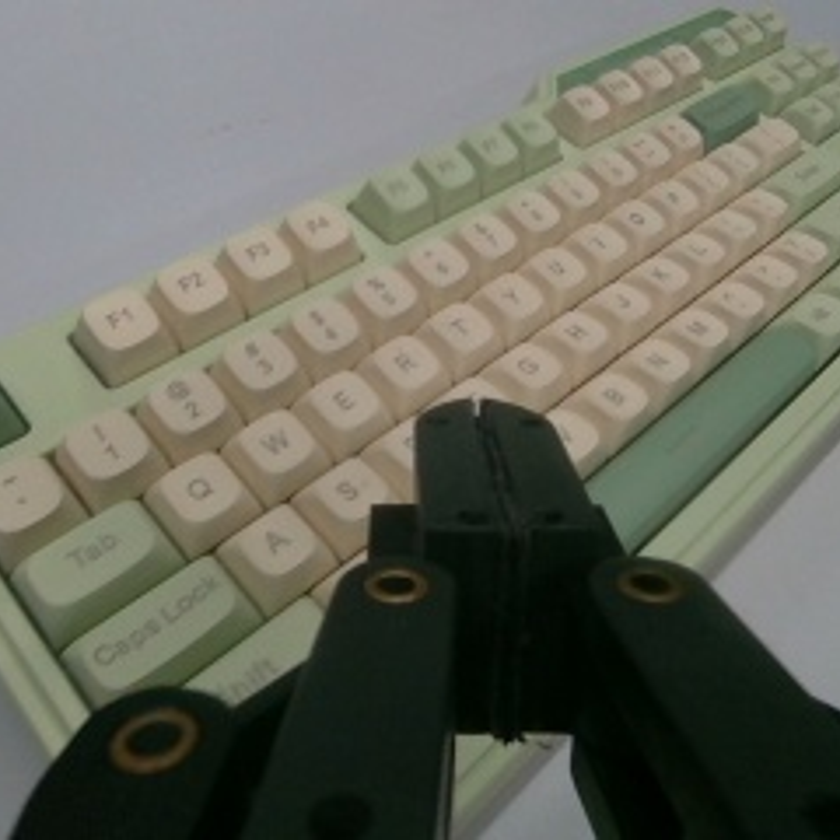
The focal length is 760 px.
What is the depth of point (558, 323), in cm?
19.6
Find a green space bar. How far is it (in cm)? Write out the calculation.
Location: (649, 481)
Edge pixels: (681, 399), (732, 457)
Apparent span = sqrt((732 - 681)^2 + (457 - 399)^2) = 77 px
Real span ≈ 1.8 cm
Distance = focal length * real span / apparent span = 760 * 1.8 / 77 = 17.8 cm
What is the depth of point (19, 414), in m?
0.16
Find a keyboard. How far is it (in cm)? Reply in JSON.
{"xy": [666, 264], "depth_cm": 21.5}
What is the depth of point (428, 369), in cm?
18.1
